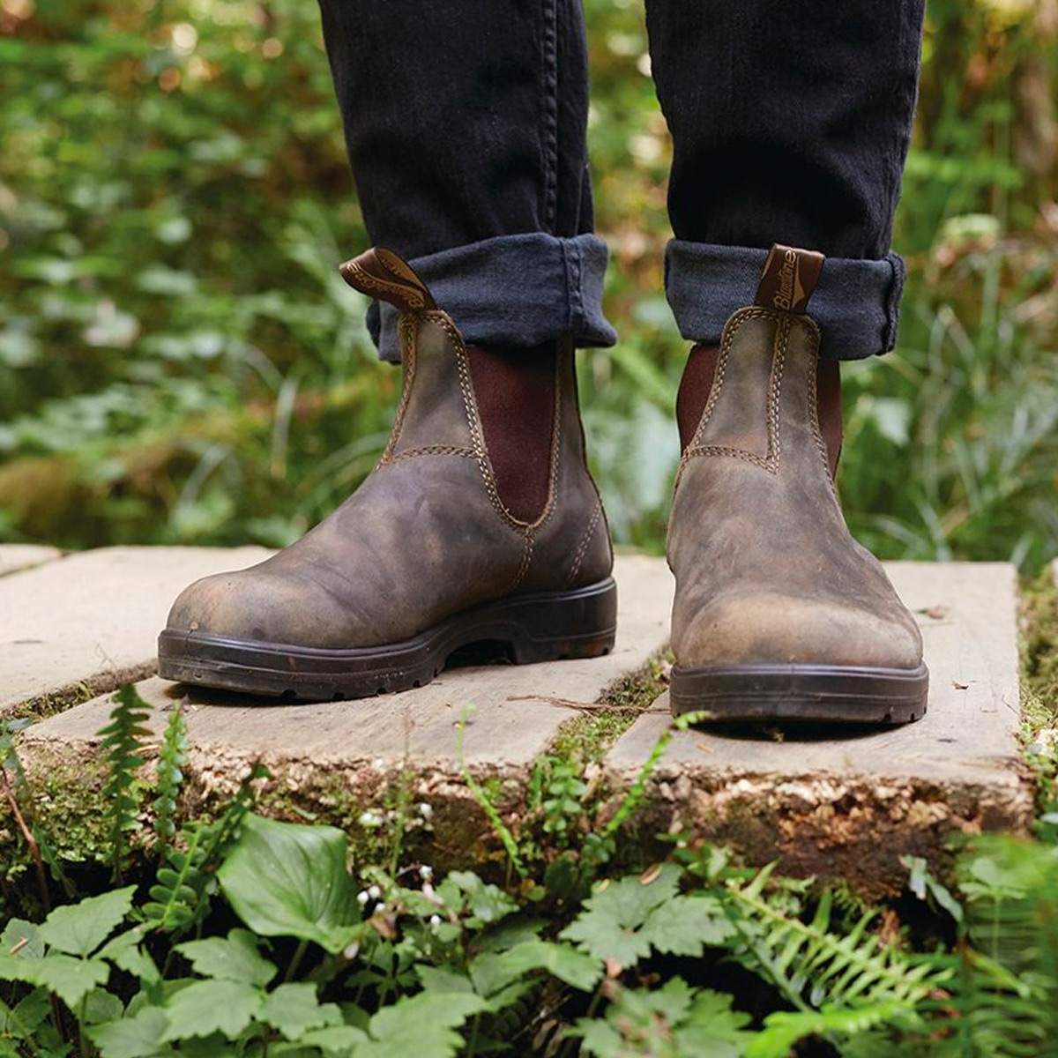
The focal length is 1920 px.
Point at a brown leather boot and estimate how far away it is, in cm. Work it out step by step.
Pixel: (778, 543)
Edges: (773, 247), (803, 716)
Span in pixels = √((803 − 773)² + (716 − 247)²) = 470 px
Real span ≈ 19.6 cm
Distance from the camera = focal length × real span ÷ span in pixels = 1920 × 19.6 ÷ 470 = 80.1 cm
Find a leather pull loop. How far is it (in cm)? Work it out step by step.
Pixel: (387, 279)
Edges: (348, 260), (435, 305)
Span in pixels = √((435 − 348)² + (305 − 260)²) = 98 px
Real span ≈ 4.5 cm
Distance from the camera = focal length × real span ÷ span in pixels = 1920 × 4.5 ÷ 98 = 88.2 cm
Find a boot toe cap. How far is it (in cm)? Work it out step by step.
Pixel: (795, 634)
Edges: (675, 629), (920, 638)
Span in pixels = √((920 − 675)² + (638 − 629)²) = 245 px
Real span ≈ 9.7 cm
Distance from the camera = focal length × real span ÷ span in pixels = 1920 × 9.7 ÷ 245 = 76.0 cm
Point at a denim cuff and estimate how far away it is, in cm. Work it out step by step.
Pixel: (511, 293)
Edges: (371, 306), (602, 282)
Span in pixels = √((602 − 371)² + (306 − 282)²) = 232 px
Real span ≈ 10.8 cm
Distance from the camera = focal length × real span ÷ span in pixels = 1920 × 10.8 ÷ 232 = 89.4 cm
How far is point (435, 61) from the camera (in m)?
0.87
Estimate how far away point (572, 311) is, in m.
0.90
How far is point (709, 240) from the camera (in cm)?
84.5
